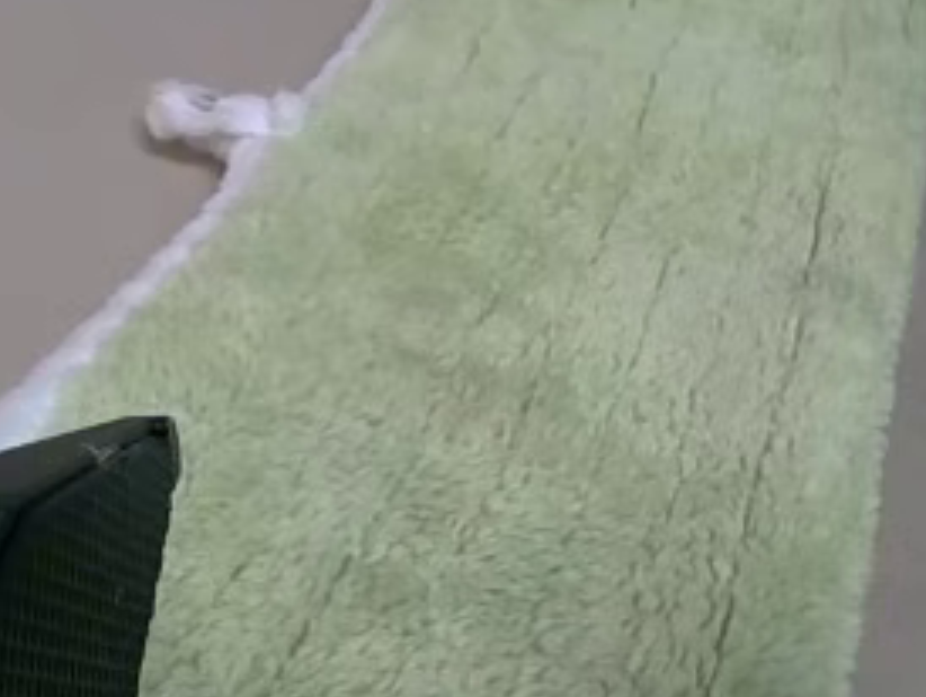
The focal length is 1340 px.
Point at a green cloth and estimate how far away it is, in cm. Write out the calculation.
Pixel: (522, 367)
Edges: (76, 376), (875, 494)
Size in pixels = sqrt((875 - 76)**2 + (494 - 376)**2) = 808 px
Real size ~ 11.4 cm
Depth = focal length * real size / size in pixels = 1340 * 11.4 / 808 = 18.9 cm
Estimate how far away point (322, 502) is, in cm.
16.8
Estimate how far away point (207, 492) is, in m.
0.17
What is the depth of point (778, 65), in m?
0.28
